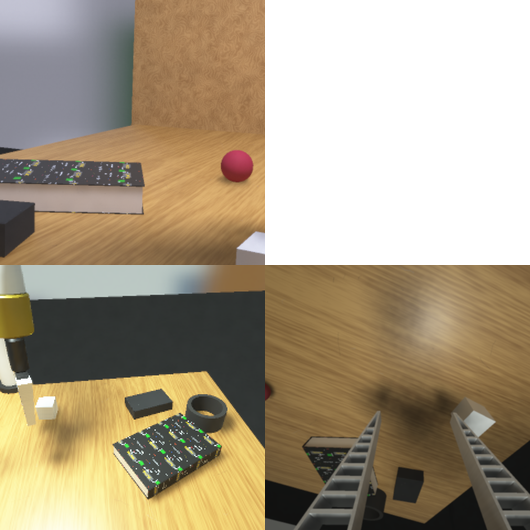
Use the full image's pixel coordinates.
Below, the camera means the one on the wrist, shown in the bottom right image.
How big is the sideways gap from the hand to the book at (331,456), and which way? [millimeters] left 175
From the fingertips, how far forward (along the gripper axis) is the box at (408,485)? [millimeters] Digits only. 37
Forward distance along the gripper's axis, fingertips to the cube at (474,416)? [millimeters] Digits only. 38
